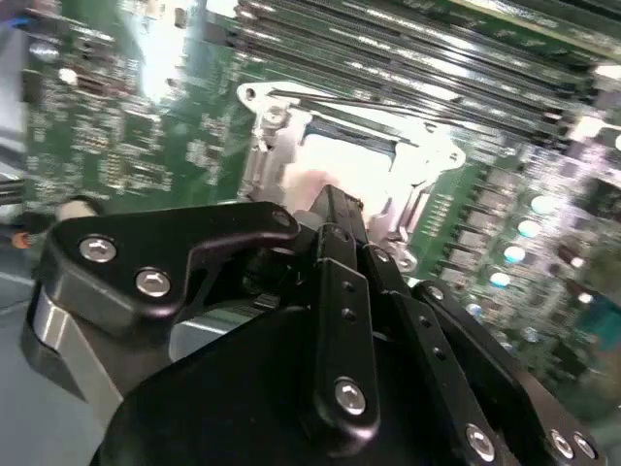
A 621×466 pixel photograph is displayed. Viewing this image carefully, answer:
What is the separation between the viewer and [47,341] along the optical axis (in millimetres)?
74

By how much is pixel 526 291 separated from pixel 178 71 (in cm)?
20.2

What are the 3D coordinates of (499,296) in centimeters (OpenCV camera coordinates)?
(10.1, 3.5, 20.3)

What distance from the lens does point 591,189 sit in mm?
179

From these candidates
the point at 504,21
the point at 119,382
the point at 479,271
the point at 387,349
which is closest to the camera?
the point at 119,382

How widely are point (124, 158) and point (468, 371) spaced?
0.167 metres

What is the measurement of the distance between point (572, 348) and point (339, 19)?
0.668 ft

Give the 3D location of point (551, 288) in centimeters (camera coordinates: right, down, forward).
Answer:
(12.8, 3.1, 20.1)

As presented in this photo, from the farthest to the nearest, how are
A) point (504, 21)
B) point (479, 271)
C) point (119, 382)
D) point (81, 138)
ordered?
point (479, 271), point (81, 138), point (504, 21), point (119, 382)

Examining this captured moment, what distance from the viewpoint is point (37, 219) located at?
0.614 feet

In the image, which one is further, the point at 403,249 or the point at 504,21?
the point at 403,249

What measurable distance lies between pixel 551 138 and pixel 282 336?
147 millimetres

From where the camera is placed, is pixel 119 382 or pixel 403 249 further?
pixel 403 249

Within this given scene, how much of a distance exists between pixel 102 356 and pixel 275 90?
127 millimetres

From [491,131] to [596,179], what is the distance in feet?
0.188

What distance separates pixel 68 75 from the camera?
0.155 m

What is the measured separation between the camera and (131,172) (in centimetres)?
18.2

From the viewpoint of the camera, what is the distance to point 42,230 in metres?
0.186

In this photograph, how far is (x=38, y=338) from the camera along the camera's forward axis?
7.6cm

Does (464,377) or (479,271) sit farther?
(479,271)

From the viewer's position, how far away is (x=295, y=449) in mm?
60

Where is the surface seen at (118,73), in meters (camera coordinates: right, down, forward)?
(-0.082, -0.068, 0.165)

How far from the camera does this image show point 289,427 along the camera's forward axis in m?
0.063
